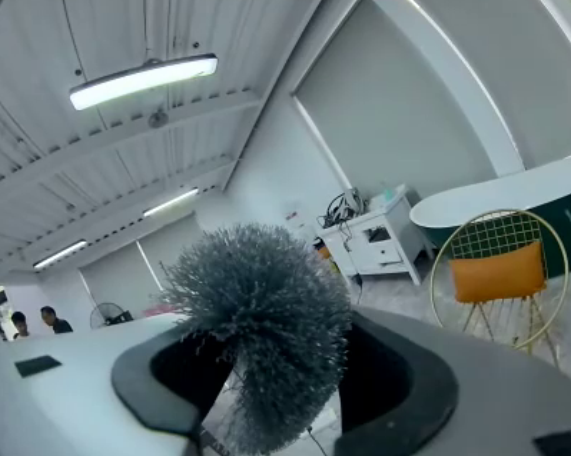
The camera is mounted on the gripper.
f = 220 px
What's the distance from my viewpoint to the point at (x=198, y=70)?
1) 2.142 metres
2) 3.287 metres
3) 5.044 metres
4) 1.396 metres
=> 4) 1.396 metres
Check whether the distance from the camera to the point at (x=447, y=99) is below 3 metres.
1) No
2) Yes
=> 2) Yes
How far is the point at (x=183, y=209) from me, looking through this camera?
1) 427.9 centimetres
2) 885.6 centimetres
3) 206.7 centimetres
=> 1) 427.9 centimetres
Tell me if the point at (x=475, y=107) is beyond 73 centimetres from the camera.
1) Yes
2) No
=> 1) Yes
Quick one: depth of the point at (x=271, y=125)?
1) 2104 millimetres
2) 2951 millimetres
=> 2) 2951 millimetres
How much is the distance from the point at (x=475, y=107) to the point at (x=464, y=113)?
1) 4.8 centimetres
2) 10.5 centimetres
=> 2) 10.5 centimetres
